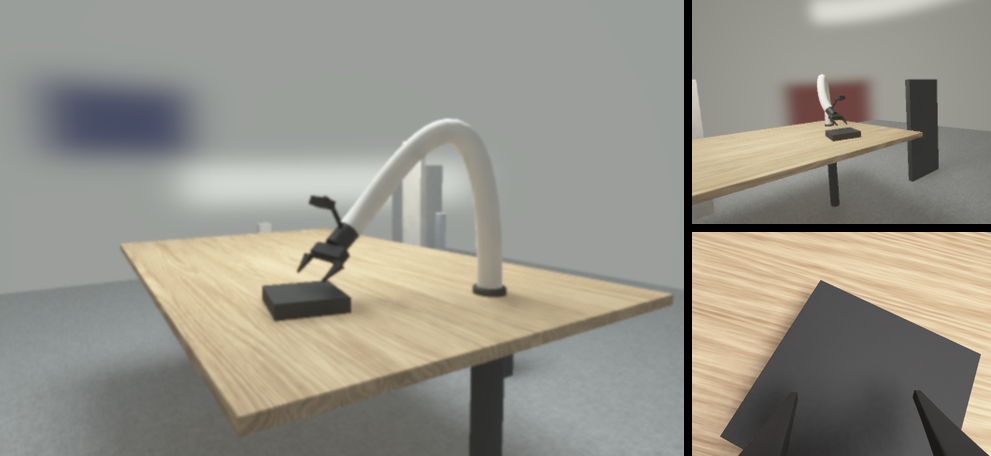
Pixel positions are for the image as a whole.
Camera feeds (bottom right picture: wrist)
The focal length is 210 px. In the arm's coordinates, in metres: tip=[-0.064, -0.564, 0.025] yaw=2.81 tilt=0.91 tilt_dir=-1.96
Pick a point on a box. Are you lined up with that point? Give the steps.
Box: at (856, 381)
Going straight down, the gripper lands at: (850, 398)
Gap right in the picture ≈ 0.007 m
Gap up in the picture ≈ 0.017 m
Picture right, in the arm's axes = (cos(yaw), sin(yaw)) = (cos(2.81), sin(2.81)) = (-0.946, 0.326)
Picture up, in the arm's axes = (-sin(yaw), cos(yaw)) = (-0.326, -0.946)
Move = gap right * picture right + gap up * picture up = 0.007 * (-0.946, 0.326) + 0.017 * (-0.326, -0.946) = (-0.012, -0.014) m
New position = tip + move = (-0.064, -0.564) + (-0.012, -0.014) = (-0.076, -0.578) m
Distance to move = sqrt((-0.012)^2 + (-0.014)^2) = 0.018 m
Lined up (within 0.02 m)? 0.018 < 0.02, so yes
